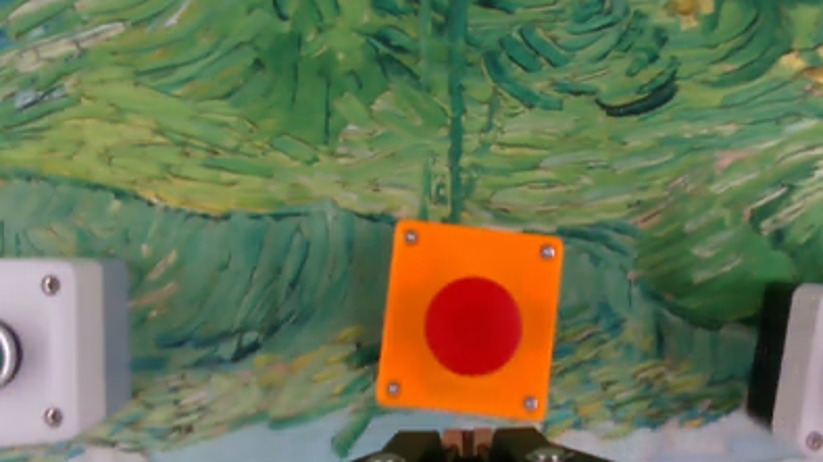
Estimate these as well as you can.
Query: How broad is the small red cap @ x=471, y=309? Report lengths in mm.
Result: I'd put it at 39 millimetres.
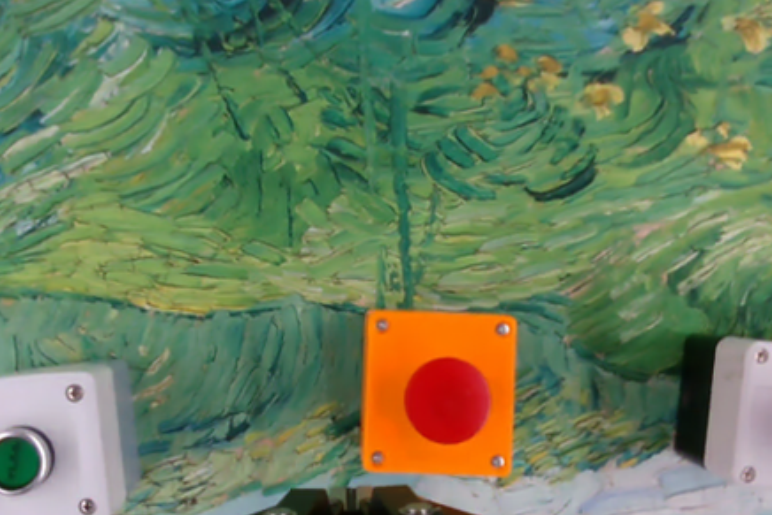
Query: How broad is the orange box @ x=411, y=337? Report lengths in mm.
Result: I'd put it at 73 millimetres.
